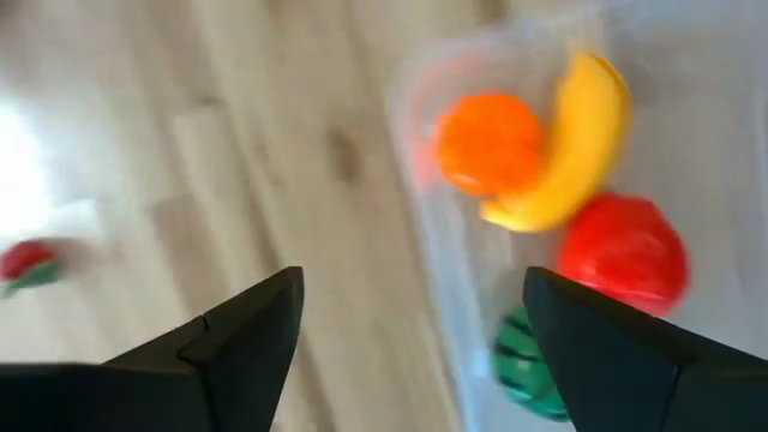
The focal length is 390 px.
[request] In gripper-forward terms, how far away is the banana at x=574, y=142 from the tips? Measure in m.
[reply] 0.084 meters.
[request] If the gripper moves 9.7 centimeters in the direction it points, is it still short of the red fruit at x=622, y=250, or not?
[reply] No.
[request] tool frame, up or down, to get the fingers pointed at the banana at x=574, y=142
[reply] Up.
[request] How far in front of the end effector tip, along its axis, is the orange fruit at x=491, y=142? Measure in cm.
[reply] 9.3 centimeters.
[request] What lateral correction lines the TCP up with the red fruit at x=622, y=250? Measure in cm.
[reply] Right by 9.8 centimeters.
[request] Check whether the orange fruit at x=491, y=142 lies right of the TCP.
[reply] Yes.
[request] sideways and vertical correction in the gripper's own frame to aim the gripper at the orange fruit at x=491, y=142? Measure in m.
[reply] Right by 0.040 meters; up by 0.027 meters.
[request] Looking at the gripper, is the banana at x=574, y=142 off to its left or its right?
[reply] Right.
